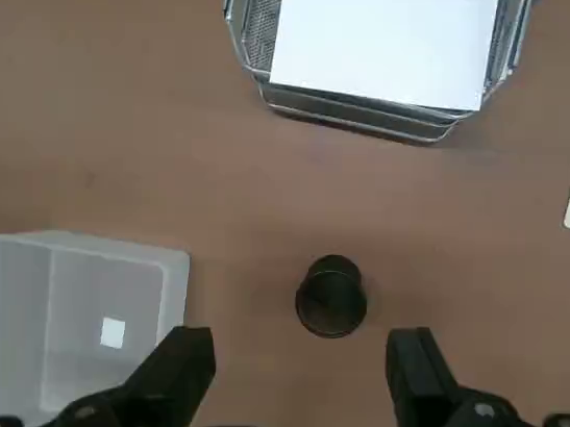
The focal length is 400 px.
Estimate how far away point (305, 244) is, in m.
0.59
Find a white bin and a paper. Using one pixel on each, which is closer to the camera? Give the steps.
White bin: pixel (85, 304), depth ≈ 62.3 cm
Paper: pixel (381, 27), depth ≈ 40.2 cm
Comparison: 40.2 < 62.3
Closer to the camera: paper
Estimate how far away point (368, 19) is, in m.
0.40
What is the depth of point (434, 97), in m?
0.40
